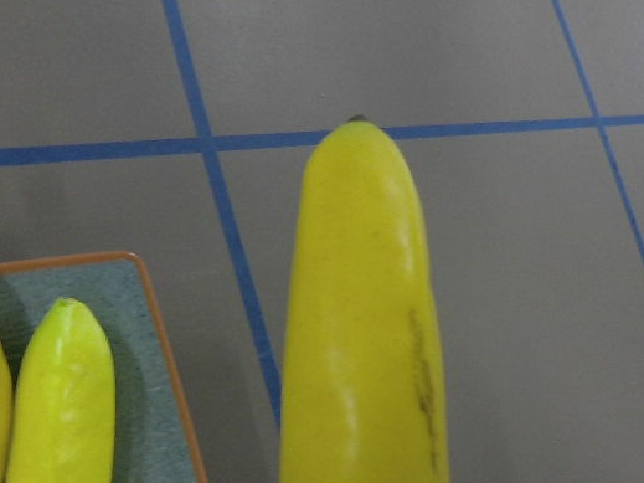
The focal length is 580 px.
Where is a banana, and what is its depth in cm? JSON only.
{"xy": [364, 446], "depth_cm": 12.5}
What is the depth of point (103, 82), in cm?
33.7
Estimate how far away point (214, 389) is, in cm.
32.9
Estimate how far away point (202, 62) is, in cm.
36.7
